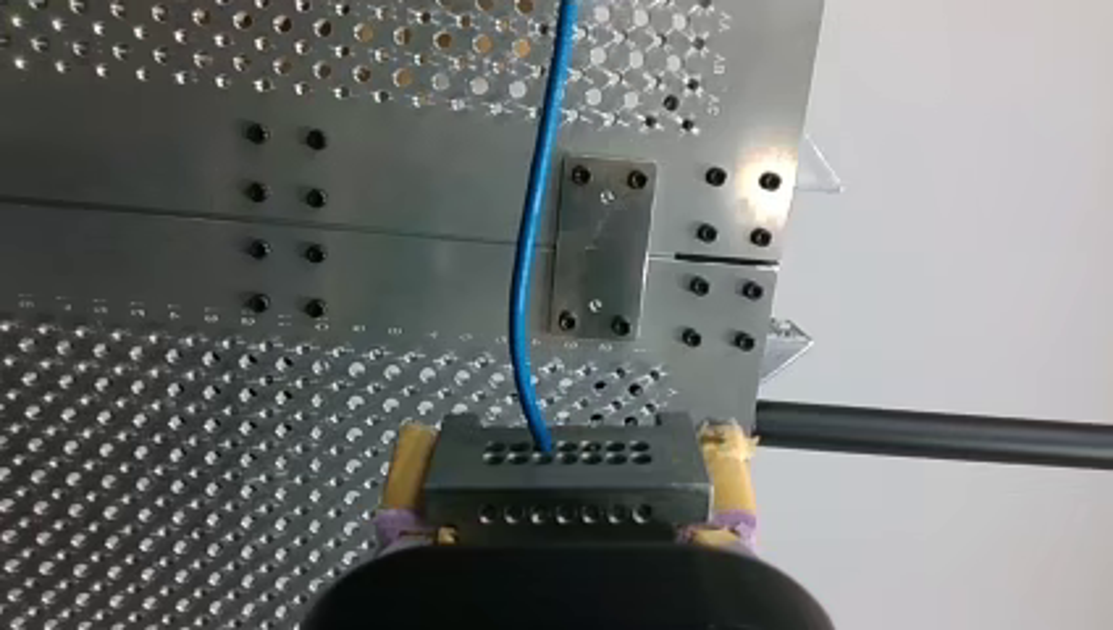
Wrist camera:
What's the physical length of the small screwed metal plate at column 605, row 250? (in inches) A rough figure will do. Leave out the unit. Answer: 4
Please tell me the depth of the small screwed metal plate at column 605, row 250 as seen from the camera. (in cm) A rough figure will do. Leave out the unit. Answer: 43
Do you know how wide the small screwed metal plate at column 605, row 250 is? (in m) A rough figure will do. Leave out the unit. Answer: 0.05
